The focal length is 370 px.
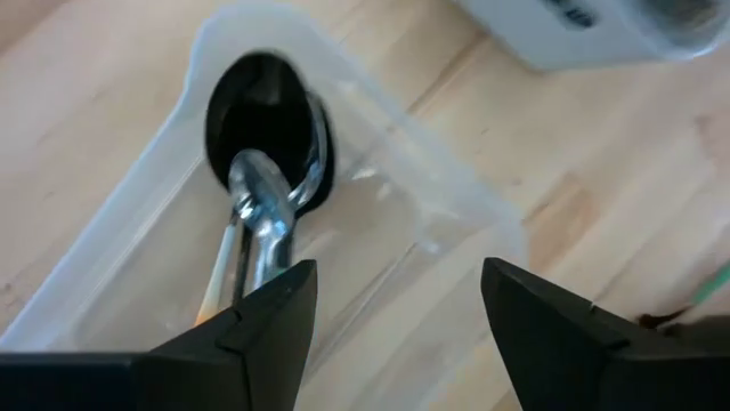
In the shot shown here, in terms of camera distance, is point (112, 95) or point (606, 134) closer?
point (112, 95)

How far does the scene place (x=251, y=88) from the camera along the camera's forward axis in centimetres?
13.8

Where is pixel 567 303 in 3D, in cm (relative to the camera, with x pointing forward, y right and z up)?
(7.6, 4.1, -1.9)

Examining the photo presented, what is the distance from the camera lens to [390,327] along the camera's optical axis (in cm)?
22.3

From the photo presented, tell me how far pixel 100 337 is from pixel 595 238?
30.0 cm

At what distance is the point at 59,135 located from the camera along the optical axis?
168 mm

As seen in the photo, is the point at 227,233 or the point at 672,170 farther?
the point at 672,170

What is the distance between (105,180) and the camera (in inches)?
6.88

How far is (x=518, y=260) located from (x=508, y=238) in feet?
0.059

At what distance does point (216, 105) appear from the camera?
0.467 feet

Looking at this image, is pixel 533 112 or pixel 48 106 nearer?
pixel 48 106

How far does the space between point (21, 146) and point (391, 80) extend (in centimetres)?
17.8

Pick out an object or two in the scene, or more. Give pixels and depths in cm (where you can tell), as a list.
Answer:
- black spoon (268, 120): 14.5 cm
- clear tray (457, 195)
- metal spoon (257, 200): 15.6 cm

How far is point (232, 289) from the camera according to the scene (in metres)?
0.183

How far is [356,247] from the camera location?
0.210 meters

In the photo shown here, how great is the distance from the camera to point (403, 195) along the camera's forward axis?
21.1 cm

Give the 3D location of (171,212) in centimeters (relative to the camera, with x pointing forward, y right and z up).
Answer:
(18.3, -9.8, -0.2)

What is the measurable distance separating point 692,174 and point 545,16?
0.625 ft
